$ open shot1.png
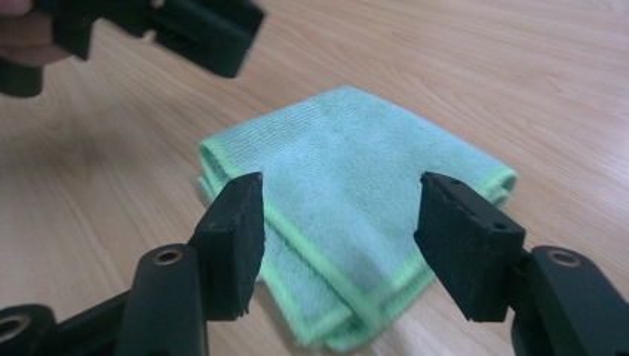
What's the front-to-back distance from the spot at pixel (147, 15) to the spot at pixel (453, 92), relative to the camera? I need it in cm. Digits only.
10.7
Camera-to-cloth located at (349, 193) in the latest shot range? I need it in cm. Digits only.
16.0
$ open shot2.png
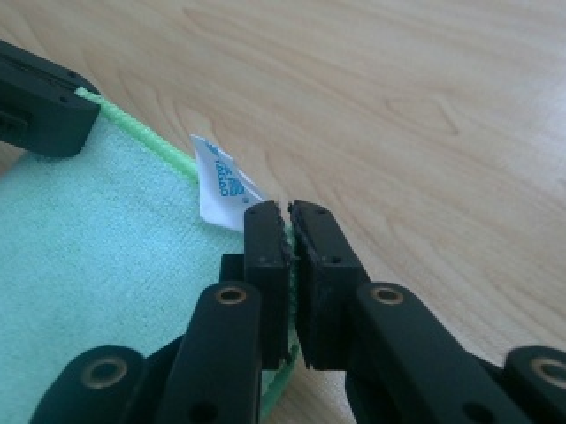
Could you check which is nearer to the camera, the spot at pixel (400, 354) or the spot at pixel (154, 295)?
spot at pixel (400, 354)
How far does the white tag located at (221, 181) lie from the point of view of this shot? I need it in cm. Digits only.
10.2
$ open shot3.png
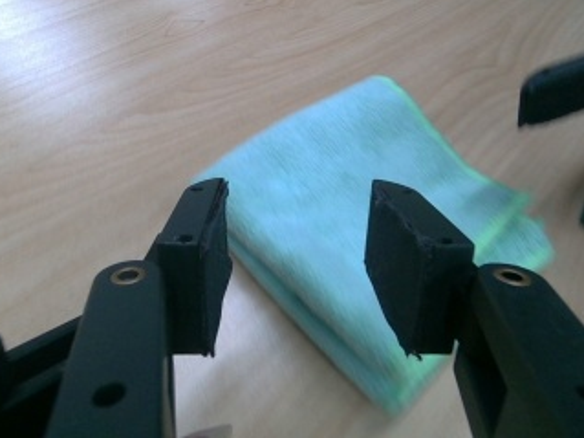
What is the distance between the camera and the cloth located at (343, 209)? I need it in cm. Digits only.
17.5
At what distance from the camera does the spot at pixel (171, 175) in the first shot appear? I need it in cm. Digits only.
20.7
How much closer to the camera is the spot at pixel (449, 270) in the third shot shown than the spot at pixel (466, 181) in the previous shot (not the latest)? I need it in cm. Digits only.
7.0
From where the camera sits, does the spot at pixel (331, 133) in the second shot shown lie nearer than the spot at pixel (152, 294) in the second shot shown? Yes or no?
No.
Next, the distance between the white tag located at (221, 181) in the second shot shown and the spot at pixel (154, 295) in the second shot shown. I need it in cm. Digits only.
3.5
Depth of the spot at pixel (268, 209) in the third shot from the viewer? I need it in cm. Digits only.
16.8
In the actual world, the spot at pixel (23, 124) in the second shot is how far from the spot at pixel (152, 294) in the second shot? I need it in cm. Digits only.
6.7
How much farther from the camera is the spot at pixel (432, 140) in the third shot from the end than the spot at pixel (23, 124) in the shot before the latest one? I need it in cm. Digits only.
6.0
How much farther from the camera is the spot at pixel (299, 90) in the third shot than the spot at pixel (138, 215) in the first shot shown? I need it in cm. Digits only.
5.6
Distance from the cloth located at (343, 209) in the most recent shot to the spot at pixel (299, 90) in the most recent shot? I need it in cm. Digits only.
10.1
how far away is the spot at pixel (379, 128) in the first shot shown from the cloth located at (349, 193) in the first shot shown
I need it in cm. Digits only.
4.9
